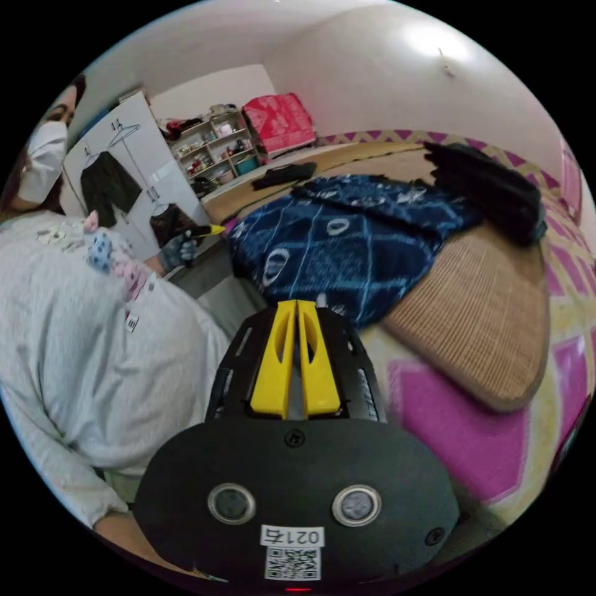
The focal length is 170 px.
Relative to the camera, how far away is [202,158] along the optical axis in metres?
1.891

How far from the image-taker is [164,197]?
1565 millimetres

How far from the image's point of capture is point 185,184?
162.5cm

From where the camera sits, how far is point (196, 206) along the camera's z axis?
73.50 inches

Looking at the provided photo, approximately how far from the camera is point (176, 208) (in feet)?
5.662

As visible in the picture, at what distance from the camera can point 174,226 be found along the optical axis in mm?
1839

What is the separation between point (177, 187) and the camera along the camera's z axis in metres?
1.579

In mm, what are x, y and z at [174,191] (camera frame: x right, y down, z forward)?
(-1566, -1380, 1594)

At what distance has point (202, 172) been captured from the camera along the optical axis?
6.401 feet

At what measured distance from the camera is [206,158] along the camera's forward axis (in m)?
1.912

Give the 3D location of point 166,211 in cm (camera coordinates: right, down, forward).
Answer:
(-169.8, -115.3, 166.8)
